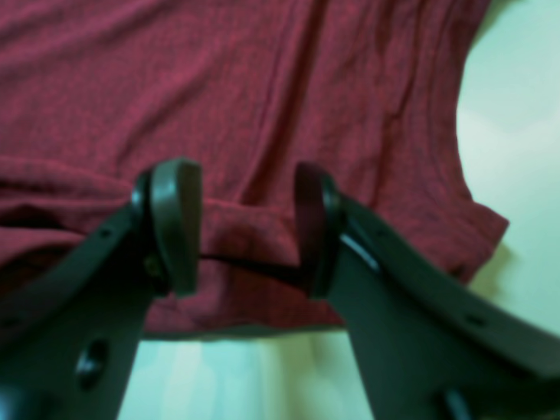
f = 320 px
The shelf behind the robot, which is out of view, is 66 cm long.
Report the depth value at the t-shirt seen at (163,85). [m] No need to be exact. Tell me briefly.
0.15m from the camera.

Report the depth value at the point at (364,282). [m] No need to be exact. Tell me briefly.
The camera is 0.08m from the point at (364,282).

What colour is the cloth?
Dark red, or maroon

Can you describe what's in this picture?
Two dark, blurry gripper fingers are held over a piece of creased fabric lying on a pale surface.

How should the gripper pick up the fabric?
Pinch a raised fold gently between the fingers and lift slowly so it doesn't slip out.

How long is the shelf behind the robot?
66 cm

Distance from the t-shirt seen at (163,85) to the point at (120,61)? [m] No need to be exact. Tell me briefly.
Best guess: 0.03m.

